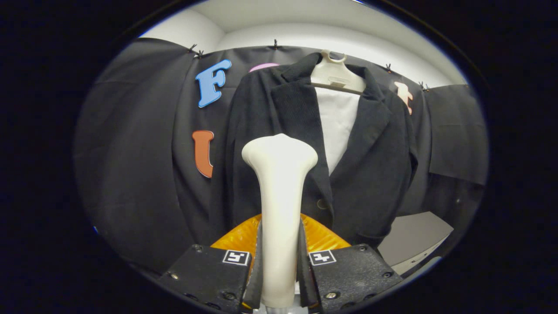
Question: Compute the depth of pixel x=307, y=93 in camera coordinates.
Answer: 8.3 inches

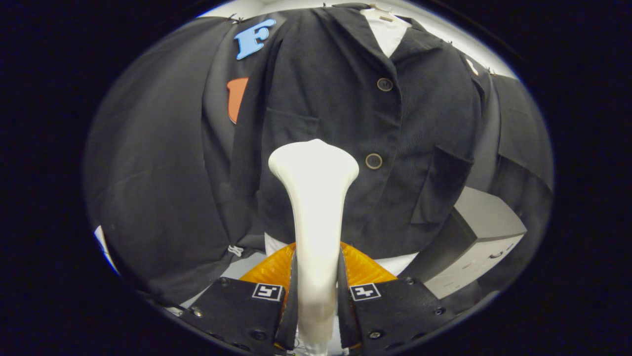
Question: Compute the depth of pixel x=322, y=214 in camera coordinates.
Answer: 4.8 inches

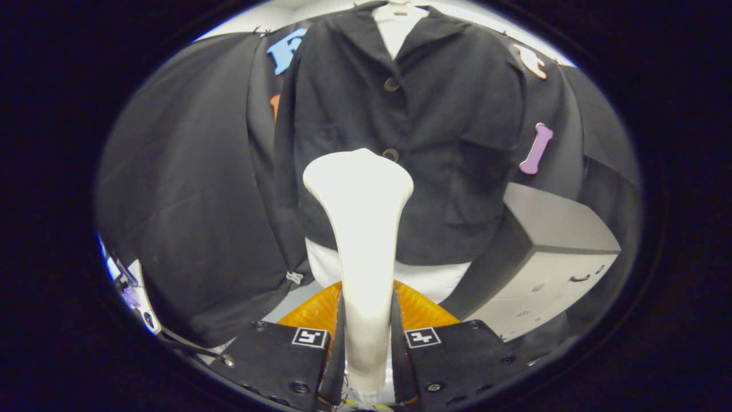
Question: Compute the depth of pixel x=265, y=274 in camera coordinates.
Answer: 42.0 inches

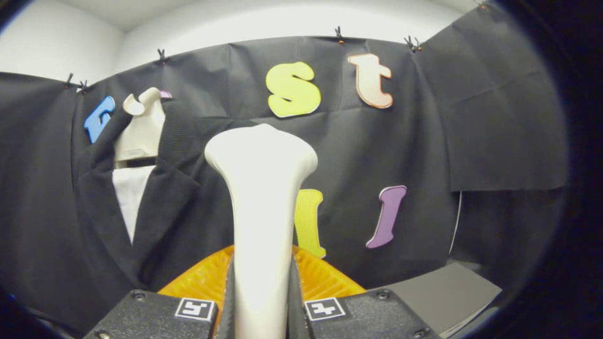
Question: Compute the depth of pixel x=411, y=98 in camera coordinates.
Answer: 29.2 inches

